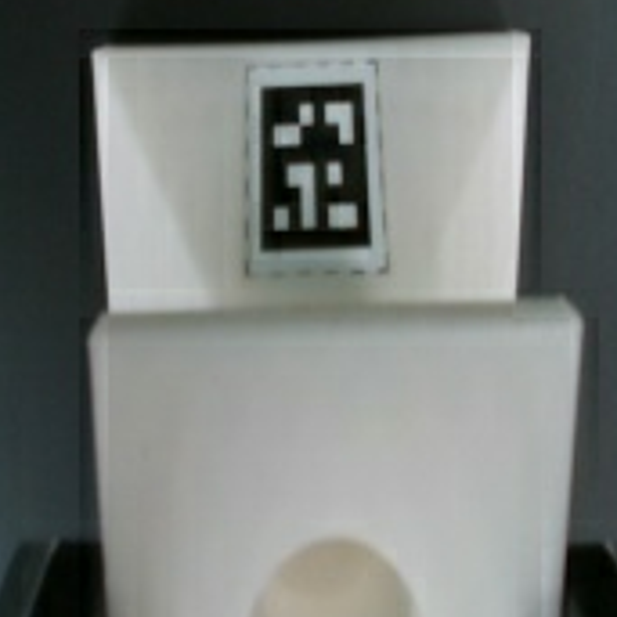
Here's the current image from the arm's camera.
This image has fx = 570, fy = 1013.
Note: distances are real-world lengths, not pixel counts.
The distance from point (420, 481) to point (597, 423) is 83 mm.
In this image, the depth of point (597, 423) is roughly 141 mm.
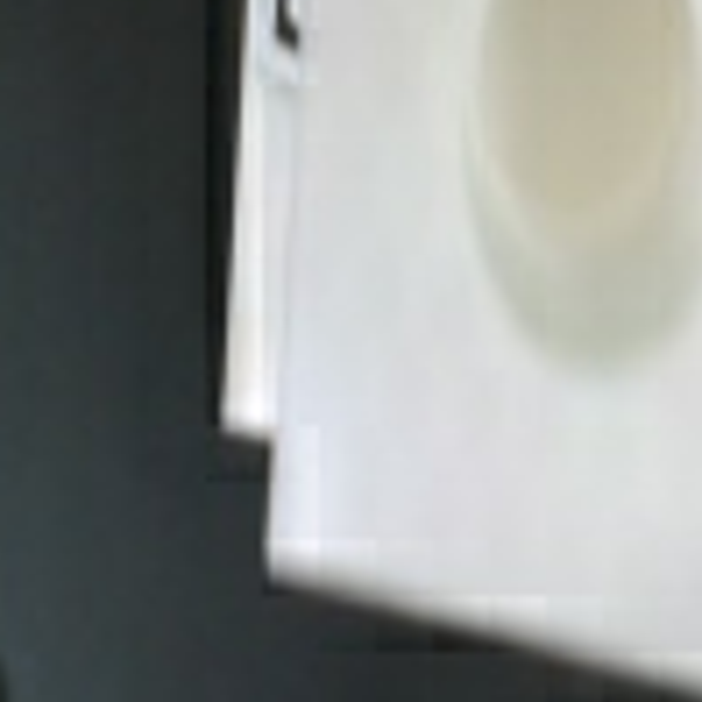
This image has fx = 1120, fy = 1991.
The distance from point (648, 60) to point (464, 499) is 29 mm.
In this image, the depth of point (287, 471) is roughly 107 mm.
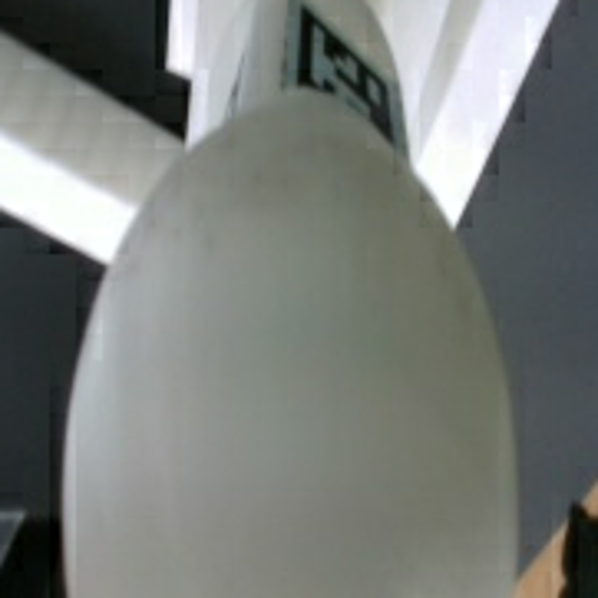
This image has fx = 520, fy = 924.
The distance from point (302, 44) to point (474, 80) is 90 mm.
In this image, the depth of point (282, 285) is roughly 62 mm.
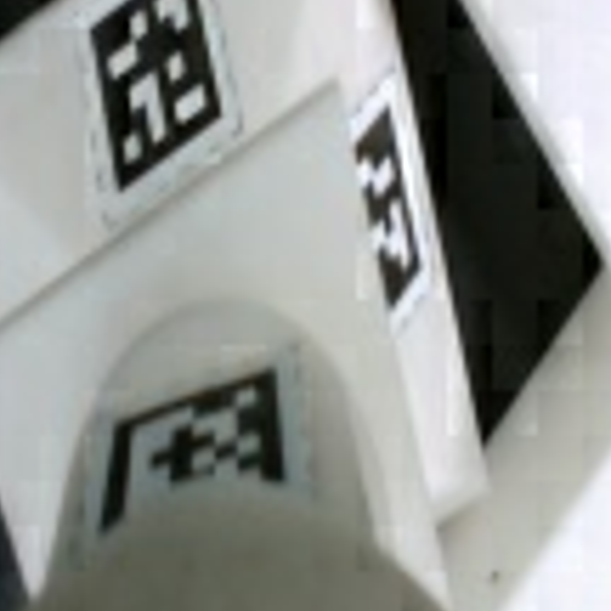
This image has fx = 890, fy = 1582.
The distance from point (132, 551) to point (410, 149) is 110 mm.
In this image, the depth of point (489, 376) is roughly 193 mm.
